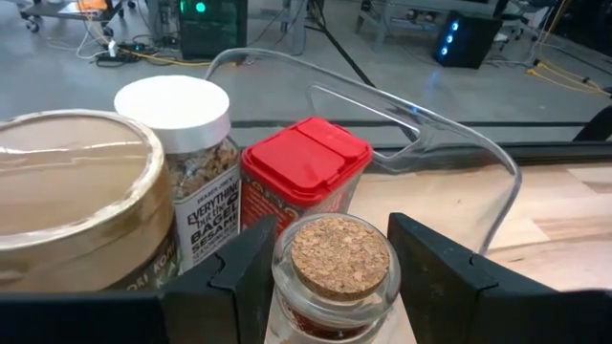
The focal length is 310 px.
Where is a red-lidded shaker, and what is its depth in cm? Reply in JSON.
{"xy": [304, 165], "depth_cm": 15.9}
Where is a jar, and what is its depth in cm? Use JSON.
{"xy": [337, 290], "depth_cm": 8.0}
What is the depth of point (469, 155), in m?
0.35
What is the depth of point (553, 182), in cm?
36.1
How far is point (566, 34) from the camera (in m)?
4.11
